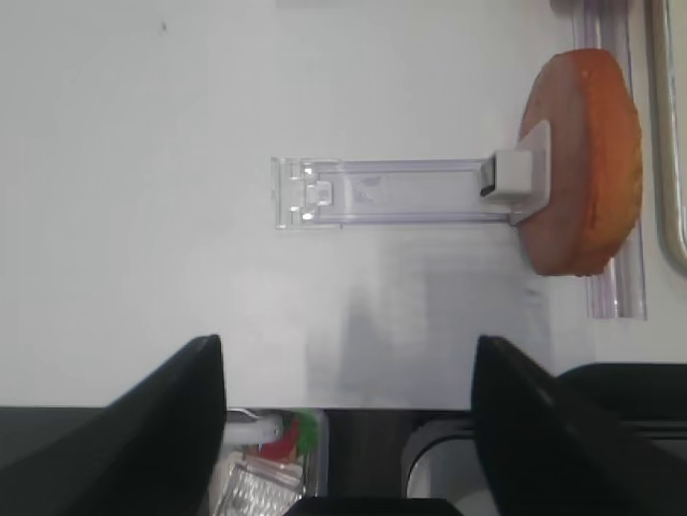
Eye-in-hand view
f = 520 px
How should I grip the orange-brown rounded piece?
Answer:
Gently, by its white block.
The bench @ <161, 161> is how far from the camera? (in cm) Use a full sentence.
Answer:
The bench @ <161, 161> appears at a camera distance of 29.0 cm.
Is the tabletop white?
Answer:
Yes, it's white.
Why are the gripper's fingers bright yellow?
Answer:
They aren't yellow; they're black.
Please report the distance between the lens and pixel <142, 406>. (in cm) Use a full sentence.
Answer:
The range from the camera to pixel <142, 406> is 8.5 cm.
If you stretched a string from pixel <501, 83> straight to the bench @ <161, 161>, how long would it be? (in cm) Use a full sentence.
Answer:
Pixel <501, 83> and the bench @ <161, 161> are 19.0 cm apart.
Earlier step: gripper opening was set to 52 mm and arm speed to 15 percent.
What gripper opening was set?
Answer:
52 mm
